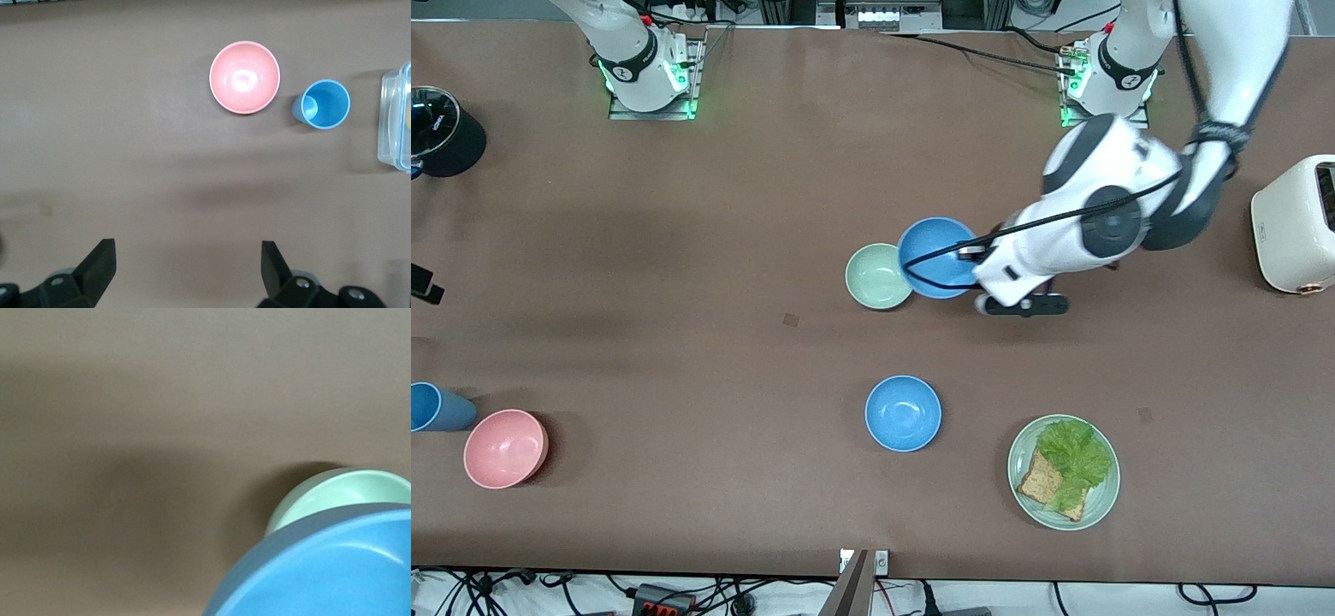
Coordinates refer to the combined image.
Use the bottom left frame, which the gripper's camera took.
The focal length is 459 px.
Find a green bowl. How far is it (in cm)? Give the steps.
Pixel: (342, 493)
Edge pixels: (277, 506), (409, 481)
Size in pixels = √((409 - 277)² + (506 - 481)²) = 134 px
Physical size ≈ 9.9 cm
Depth = focal length × physical size / size in pixels = 459 × 9.9 / 134 = 33.9 cm
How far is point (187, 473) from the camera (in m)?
0.35
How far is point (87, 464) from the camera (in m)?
0.34
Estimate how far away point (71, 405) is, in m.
0.32
